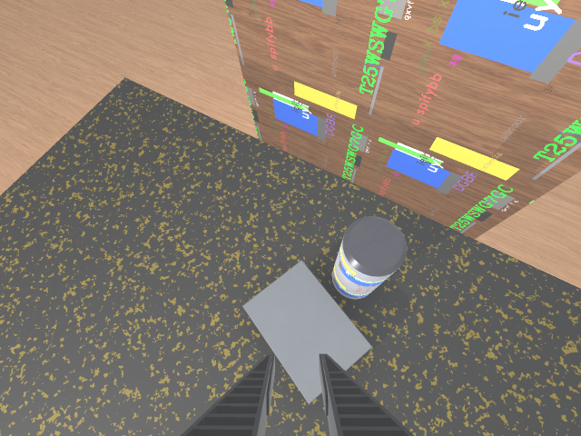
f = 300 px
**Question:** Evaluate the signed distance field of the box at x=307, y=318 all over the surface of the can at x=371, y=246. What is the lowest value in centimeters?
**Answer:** 1.6 centimetres

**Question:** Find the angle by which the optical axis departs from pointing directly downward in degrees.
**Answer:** 24°

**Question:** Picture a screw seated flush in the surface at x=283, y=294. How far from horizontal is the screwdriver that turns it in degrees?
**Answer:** 90°

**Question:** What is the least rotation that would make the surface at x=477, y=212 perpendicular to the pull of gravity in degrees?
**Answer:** 90°

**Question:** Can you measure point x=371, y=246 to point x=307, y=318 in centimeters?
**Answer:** 11.5 centimetres

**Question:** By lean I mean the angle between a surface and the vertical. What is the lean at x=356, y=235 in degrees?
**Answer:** 90°

